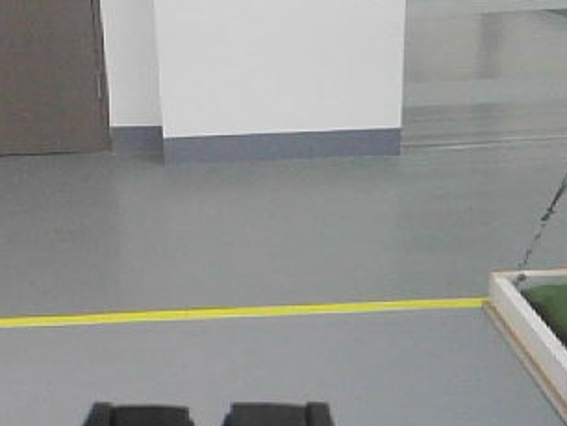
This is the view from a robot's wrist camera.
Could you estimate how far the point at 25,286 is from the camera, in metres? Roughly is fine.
I'd say 2.54 m.
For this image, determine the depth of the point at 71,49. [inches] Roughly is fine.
Depth: 148 in.
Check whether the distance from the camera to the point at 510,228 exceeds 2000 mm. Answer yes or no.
yes
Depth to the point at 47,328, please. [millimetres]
Depth: 2270 mm.
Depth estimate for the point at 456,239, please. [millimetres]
2813 mm from the camera.
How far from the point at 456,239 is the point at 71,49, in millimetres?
Around 1845 mm.
